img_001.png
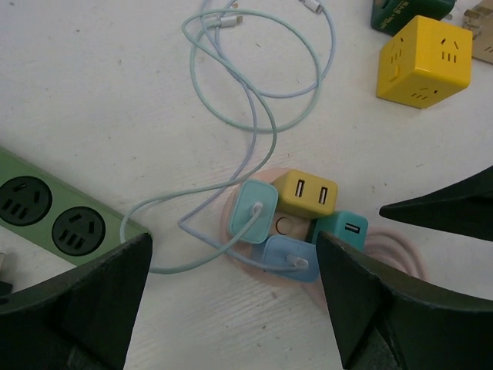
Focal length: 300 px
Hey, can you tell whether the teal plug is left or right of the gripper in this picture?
right
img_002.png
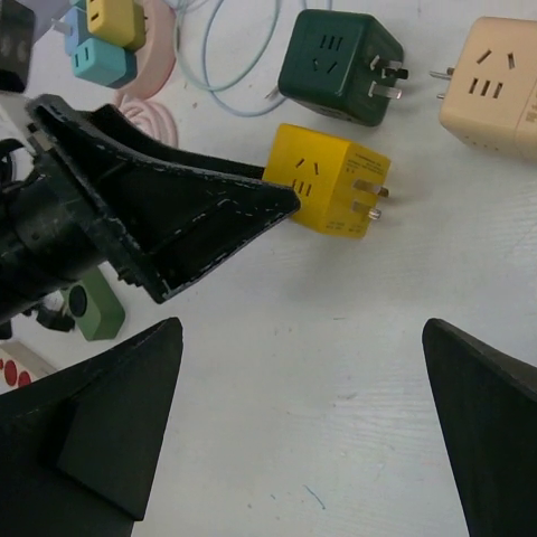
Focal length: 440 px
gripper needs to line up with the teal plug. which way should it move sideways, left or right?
left
